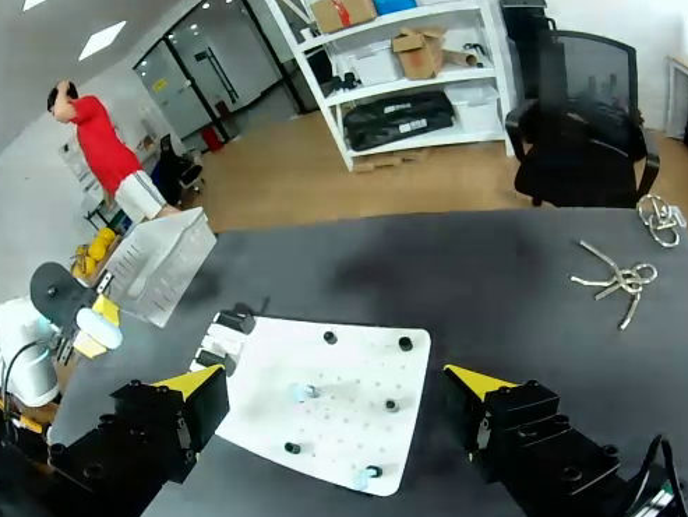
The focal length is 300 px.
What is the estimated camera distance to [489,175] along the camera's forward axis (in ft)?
5.044

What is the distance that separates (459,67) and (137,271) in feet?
6.117

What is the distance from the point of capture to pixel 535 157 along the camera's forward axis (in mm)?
908

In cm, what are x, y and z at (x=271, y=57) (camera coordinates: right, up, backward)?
(-96.9, 270.7, -323.0)

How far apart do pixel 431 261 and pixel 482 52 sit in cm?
183.0

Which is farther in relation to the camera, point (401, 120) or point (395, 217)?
point (401, 120)

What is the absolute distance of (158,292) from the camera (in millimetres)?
438

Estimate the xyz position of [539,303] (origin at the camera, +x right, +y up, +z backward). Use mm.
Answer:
(194, -43, -245)

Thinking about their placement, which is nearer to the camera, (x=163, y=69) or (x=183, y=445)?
(x=183, y=445)

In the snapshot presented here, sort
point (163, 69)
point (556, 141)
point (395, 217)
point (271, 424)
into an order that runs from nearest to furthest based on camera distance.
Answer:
point (271, 424)
point (395, 217)
point (556, 141)
point (163, 69)

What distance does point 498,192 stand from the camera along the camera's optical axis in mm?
1421

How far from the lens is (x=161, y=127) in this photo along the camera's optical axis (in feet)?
13.178

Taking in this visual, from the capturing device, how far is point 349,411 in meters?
0.242

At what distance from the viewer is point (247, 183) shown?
2704 mm

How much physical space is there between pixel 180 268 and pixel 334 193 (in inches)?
62.14

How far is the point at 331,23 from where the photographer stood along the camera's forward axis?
1.263 m

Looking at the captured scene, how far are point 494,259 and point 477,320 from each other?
82mm

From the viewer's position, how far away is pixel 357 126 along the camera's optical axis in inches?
73.66

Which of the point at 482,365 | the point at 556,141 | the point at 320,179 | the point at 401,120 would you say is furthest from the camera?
the point at 320,179

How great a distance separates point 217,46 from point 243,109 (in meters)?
1.151

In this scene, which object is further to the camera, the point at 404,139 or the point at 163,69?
the point at 163,69

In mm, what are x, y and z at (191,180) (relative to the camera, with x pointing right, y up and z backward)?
(-1908, 989, -3288)

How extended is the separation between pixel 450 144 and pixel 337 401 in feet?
6.678
